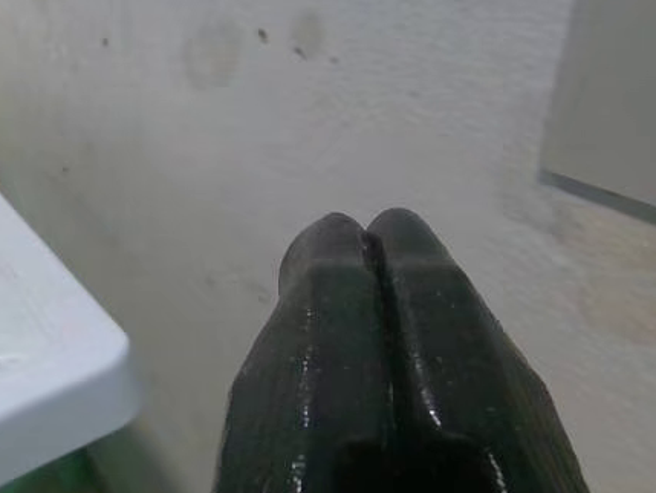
viewer distance to point x=639, y=222 - 22.1cm
camera depth of point x=66, y=181 - 77.1cm
viewer distance to point x=543, y=236 - 25.3cm
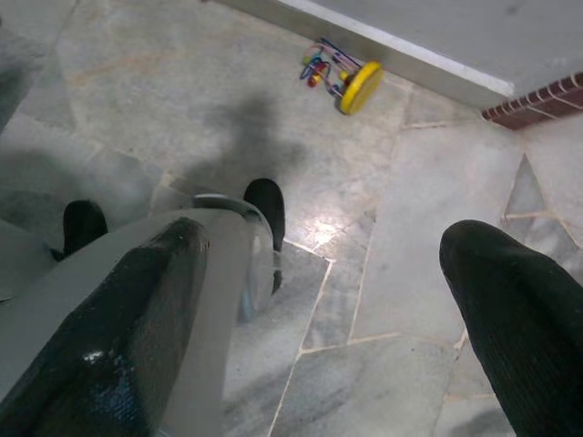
viewer distance to point x=56, y=49 - 61.1cm
camera depth of point x=164, y=177 - 62.3cm
viewer distance to point x=483, y=108 - 60.0cm
